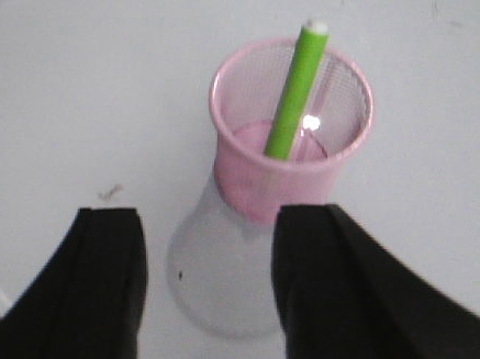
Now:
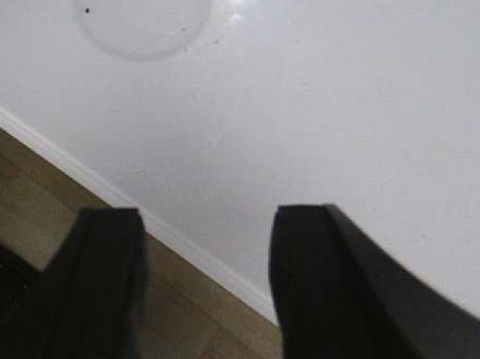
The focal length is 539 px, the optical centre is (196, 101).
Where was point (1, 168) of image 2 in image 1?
hidden
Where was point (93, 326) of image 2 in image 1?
on the gripper
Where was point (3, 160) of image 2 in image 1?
hidden
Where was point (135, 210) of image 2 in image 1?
on the gripper
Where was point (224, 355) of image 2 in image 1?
out of view
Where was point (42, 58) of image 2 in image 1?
hidden
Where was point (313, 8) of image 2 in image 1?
hidden
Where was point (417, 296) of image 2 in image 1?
on the gripper
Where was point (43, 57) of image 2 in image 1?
hidden
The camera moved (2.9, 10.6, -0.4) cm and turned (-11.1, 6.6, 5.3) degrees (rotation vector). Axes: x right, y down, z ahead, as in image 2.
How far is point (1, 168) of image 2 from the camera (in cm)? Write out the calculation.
Same point in image 1: hidden, so can't triangulate
Depth by eye: about 108.5 cm
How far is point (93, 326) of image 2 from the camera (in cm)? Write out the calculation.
Same point in image 1: it moves with the camera, so can't triangulate
Depth by eye: about 7.8 cm
